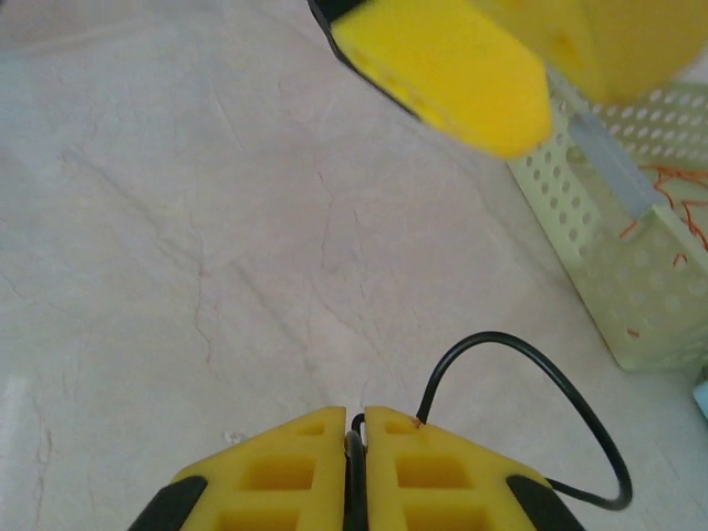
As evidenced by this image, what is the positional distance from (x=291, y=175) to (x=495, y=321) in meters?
0.161

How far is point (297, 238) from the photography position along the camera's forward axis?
0.858ft

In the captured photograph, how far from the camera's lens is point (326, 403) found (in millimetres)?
204

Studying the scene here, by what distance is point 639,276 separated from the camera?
0.768 feet

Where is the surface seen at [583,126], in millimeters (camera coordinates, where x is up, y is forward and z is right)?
(84, 258, 140)

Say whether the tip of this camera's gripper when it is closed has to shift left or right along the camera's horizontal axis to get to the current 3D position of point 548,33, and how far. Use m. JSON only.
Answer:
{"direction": "right", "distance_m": 0.024}

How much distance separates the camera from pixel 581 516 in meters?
0.197

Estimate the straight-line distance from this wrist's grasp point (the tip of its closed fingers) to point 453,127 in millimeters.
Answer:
80

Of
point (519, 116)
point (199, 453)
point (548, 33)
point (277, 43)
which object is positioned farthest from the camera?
point (277, 43)

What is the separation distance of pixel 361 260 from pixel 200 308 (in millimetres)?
96

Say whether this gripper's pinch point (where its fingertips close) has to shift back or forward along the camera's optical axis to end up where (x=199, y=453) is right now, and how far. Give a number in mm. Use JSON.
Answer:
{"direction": "forward", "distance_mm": 86}

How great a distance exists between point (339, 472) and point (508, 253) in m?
0.257

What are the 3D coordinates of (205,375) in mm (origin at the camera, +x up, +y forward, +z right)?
(-50, 199, -66)

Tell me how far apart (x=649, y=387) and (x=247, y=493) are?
0.272 metres

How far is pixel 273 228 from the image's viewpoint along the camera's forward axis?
0.262m

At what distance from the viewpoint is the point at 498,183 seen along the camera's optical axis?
0.341 metres

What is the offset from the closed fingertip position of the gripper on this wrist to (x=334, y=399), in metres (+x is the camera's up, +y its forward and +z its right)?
(-0.028, 0.113, -0.008)

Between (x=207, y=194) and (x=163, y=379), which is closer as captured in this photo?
(x=163, y=379)

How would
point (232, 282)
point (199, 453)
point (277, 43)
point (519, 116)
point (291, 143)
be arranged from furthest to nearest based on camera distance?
point (277, 43) → point (291, 143) → point (232, 282) → point (199, 453) → point (519, 116)

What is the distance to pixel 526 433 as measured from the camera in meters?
0.216

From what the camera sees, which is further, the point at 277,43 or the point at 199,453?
the point at 277,43

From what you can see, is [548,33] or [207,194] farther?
[207,194]

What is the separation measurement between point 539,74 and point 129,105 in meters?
0.284

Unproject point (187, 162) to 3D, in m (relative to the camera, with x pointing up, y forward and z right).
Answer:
(0.068, 0.280, -0.104)

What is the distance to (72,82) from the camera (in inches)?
11.92

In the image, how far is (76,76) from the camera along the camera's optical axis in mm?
307

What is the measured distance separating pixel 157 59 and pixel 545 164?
0.308m
